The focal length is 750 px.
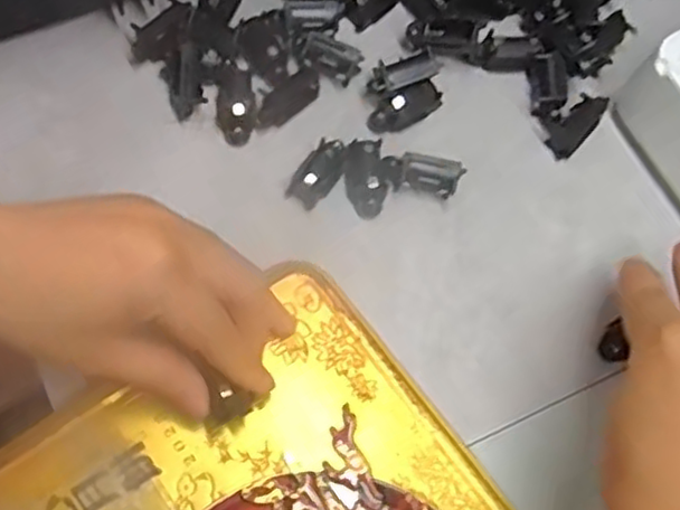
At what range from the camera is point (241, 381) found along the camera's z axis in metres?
0.276

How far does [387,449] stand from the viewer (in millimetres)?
301

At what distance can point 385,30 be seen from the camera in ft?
1.300

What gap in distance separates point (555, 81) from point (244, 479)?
237mm

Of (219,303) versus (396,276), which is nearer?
(219,303)

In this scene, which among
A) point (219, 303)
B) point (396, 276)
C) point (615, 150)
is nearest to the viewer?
point (219, 303)

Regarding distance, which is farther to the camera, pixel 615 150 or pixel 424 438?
pixel 615 150

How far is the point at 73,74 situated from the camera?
359 millimetres

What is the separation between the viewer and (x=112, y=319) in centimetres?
24.2

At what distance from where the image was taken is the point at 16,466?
0.271 metres

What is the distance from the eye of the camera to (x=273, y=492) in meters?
0.285

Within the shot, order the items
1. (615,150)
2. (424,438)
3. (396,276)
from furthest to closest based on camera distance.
(615,150)
(396,276)
(424,438)

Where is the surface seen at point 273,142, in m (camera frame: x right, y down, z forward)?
(-0.033, -0.052, 0.358)

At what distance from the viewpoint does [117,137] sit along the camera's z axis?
351 mm

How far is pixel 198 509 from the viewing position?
279 mm

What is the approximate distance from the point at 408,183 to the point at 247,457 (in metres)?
0.149

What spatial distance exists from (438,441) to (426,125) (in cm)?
15.4

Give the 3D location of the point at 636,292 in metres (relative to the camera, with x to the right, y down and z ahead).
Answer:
(0.120, 0.017, 0.324)

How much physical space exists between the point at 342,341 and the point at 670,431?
125mm

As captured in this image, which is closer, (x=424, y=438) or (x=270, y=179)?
(x=424, y=438)

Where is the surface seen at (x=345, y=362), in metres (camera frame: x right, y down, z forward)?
(0.001, 0.046, 0.313)

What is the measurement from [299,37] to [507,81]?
0.345 feet

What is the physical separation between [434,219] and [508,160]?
0.051 metres
